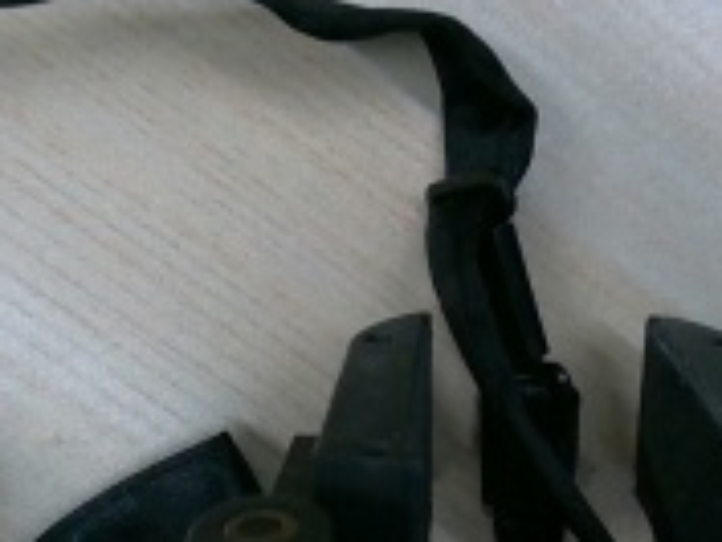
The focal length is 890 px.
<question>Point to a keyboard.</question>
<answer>not in view</answer>
